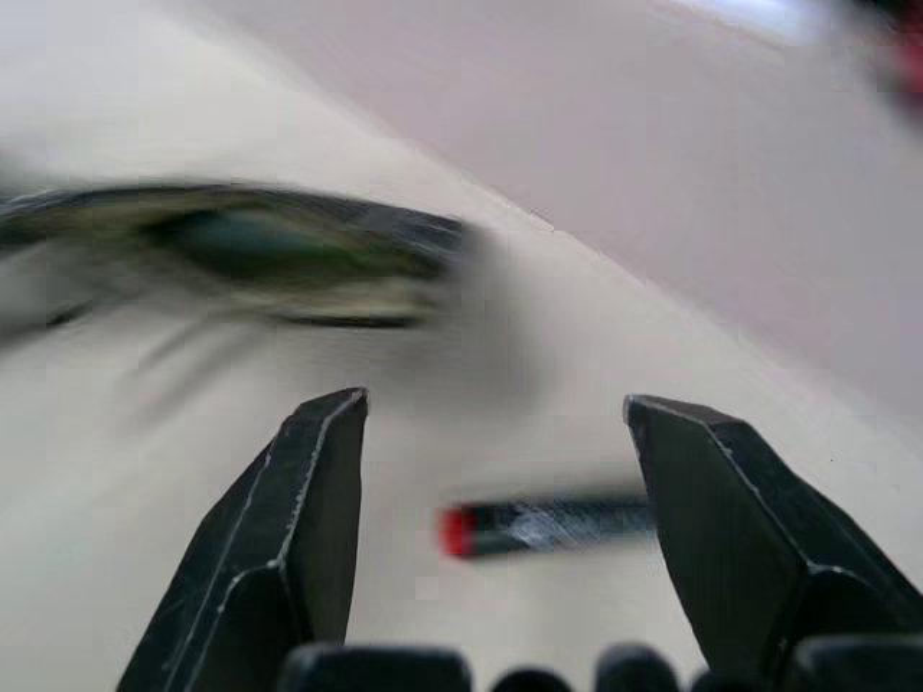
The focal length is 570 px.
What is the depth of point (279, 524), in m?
0.062
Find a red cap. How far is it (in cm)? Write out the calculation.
Pixel: (456, 522)
Opposite edges: (456, 508), (456, 555)
Apparent size = 555 - 508 = 47 px
Physical size ~ 1.5 cm
Depth = focal length * physical size / apparent size = 570 * 1.5 / 47 = 18.2 cm
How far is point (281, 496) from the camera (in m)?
0.065
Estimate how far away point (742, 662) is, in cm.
6.7
